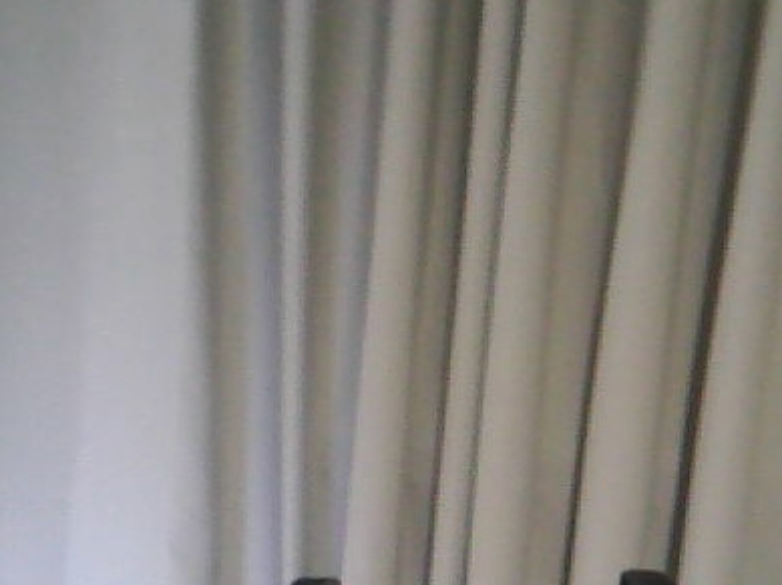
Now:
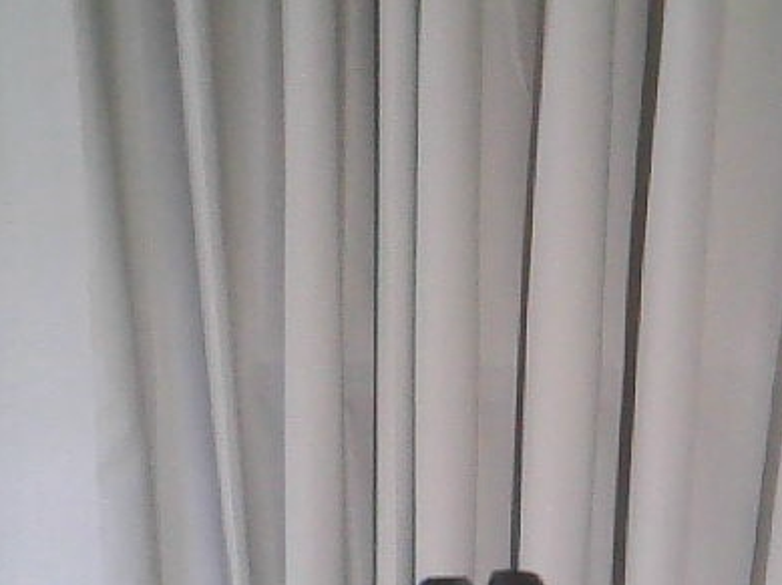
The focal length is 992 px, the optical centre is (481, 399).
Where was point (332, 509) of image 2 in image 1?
out of view
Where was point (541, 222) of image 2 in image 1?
[609, 331]
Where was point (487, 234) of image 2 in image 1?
[556, 337]
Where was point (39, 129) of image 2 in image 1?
[147, 221]
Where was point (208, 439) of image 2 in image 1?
[277, 511]
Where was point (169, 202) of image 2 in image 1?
[260, 288]
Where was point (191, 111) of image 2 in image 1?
[288, 210]
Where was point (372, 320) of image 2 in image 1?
[440, 409]
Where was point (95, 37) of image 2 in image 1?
[205, 140]
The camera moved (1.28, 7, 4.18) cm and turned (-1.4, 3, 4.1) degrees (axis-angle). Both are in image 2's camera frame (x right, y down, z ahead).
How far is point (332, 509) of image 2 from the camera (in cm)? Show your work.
Match in image 1: out of view, so can't triangulate
Depth ~ 102.3 cm
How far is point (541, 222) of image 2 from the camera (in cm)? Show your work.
Match in image 1: (609, 331)
Lens distortion: small
With the camera's turn undone = (609, 331) rotated by (1.4, -3, -4.1) degrees = (551, 300)
Shift in y = 300 - 222 = 78 px
Pixels from centre = 300 - 399 = -99 px
Depth = (focal length * move down - pixels from centre * move ahead) / shift = (992 * 7 - (-99) * 4.18) / 78 = (6944 - (-413.82)) / 78 = 7357.82 / 78 = 94.3 cm
